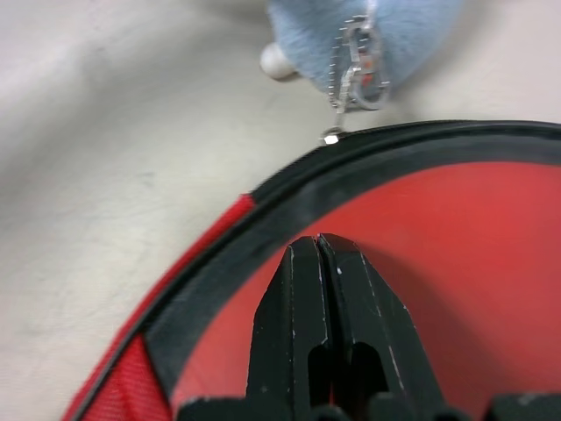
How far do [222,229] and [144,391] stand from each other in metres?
0.048

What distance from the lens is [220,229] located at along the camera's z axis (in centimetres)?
10.5

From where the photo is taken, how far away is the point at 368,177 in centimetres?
11.1

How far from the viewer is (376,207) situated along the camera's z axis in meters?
0.107

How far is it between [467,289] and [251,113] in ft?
0.330

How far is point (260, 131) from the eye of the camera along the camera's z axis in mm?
139

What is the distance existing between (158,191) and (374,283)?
0.300ft

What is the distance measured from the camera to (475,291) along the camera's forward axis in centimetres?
9.5

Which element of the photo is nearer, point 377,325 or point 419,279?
point 377,325

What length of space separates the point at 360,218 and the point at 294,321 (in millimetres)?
51

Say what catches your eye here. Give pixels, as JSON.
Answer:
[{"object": "small chain", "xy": [356, 67]}]

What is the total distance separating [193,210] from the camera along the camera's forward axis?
5.03 inches

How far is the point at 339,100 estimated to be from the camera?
12.4 cm

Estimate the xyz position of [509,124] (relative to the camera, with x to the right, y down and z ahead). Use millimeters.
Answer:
(80, -29, 117)

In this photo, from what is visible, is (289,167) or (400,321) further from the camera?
(289,167)

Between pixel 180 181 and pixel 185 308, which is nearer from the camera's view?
pixel 185 308

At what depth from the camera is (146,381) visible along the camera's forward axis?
0.089m

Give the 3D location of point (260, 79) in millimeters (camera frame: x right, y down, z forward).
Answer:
(-6, -57, 150)
